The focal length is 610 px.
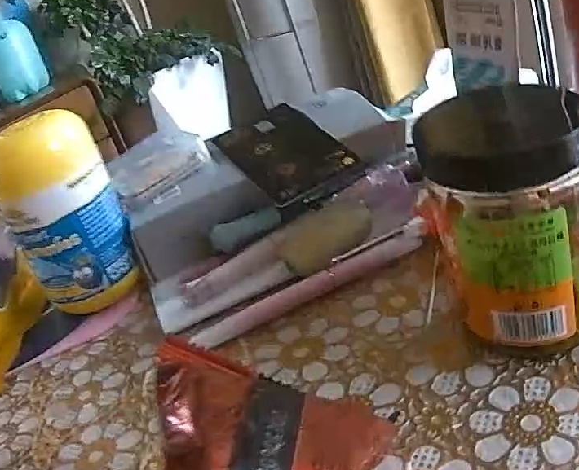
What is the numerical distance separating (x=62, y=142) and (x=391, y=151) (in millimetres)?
174

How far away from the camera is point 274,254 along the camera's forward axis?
0.300 metres

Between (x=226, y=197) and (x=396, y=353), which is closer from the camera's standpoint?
(x=396, y=353)

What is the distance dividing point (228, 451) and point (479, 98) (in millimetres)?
149

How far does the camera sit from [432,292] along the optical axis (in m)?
0.256

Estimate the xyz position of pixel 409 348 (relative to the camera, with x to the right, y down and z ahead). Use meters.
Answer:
(0.047, 0.043, 0.230)

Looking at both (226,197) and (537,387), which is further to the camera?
(226,197)

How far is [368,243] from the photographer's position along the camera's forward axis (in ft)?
0.929

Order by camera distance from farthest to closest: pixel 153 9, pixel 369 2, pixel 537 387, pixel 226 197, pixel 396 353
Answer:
pixel 153 9
pixel 369 2
pixel 226 197
pixel 396 353
pixel 537 387

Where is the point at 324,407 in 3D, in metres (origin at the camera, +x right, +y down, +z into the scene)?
(0.009, 0.046, 0.159)

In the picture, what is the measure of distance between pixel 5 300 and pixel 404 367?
0.742ft

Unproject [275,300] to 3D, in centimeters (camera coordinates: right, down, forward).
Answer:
(-0.6, 2.9, 27.3)

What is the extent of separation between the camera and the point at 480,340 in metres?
0.217

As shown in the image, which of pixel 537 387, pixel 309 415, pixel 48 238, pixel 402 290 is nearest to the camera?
pixel 309 415

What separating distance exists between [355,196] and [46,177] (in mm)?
154

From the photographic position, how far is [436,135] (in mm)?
196

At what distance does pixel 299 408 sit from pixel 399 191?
174mm

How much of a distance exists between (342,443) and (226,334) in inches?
4.93

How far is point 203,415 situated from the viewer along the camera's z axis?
0.151 m

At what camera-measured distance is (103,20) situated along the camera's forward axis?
140.9cm

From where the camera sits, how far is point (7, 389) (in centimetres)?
29.1

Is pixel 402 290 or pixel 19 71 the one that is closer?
pixel 402 290

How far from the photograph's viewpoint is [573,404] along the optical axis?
182 millimetres
